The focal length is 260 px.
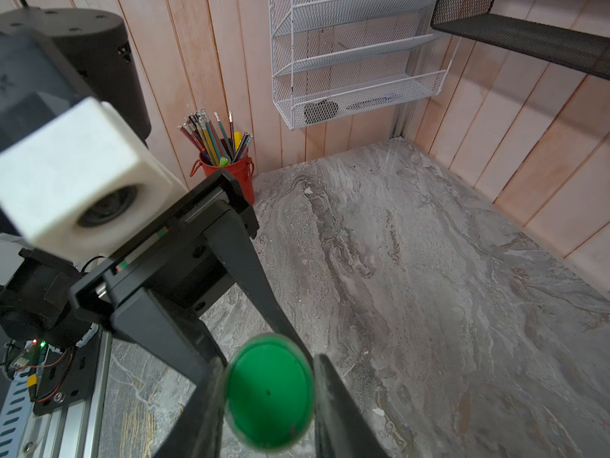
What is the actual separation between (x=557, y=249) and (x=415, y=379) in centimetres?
34.4

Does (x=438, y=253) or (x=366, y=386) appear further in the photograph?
(x=438, y=253)

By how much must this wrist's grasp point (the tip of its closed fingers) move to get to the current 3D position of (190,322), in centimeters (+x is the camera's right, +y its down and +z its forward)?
(-4.6, -0.6, 2.7)

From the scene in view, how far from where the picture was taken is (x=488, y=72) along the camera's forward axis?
1.749ft

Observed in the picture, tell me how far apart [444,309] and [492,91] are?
0.403m

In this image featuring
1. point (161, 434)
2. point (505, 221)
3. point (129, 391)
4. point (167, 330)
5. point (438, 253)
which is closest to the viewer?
point (167, 330)

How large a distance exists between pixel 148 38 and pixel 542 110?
0.686 meters

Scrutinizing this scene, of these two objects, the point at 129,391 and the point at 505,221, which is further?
the point at 505,221

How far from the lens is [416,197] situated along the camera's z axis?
0.568m

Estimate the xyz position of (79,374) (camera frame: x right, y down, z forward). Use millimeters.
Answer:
(-311, 188, 314)

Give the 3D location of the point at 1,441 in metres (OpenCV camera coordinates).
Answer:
(-0.378, 0.248, 0.271)

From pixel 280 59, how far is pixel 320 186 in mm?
254

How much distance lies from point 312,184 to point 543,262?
0.412m

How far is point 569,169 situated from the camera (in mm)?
471

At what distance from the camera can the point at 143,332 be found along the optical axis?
0.104 meters

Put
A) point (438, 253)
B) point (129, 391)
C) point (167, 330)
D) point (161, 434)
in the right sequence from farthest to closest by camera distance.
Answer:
point (438, 253), point (129, 391), point (161, 434), point (167, 330)

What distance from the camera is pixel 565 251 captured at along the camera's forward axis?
0.479 m

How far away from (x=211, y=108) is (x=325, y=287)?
0.429 m

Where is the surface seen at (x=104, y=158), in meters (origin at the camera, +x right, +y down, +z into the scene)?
(-0.044, -0.014, 0.050)

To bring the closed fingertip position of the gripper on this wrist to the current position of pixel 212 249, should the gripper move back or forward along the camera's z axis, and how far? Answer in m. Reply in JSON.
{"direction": "forward", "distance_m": 0.029}

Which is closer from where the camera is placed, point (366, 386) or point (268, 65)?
point (366, 386)

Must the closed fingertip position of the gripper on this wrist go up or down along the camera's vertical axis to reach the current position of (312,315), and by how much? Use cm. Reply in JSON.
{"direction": "down", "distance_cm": 7.3}

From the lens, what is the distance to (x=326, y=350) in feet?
1.194

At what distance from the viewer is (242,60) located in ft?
1.662

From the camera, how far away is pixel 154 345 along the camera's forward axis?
0.103 meters

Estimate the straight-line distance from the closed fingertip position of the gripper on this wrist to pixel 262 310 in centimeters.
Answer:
3.1

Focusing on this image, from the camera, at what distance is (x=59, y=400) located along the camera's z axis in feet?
0.960
